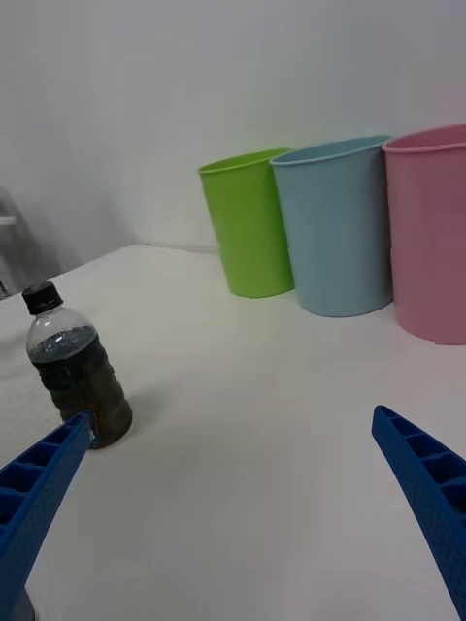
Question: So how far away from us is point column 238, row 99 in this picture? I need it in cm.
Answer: 67.2 centimeters

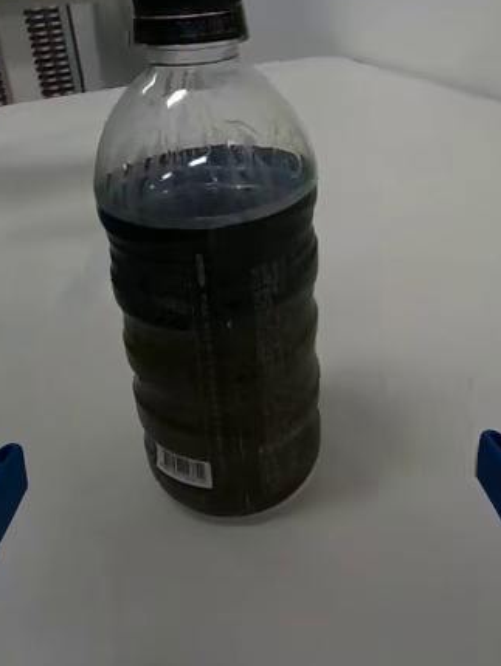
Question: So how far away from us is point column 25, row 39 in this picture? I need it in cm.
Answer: 136.6 centimeters

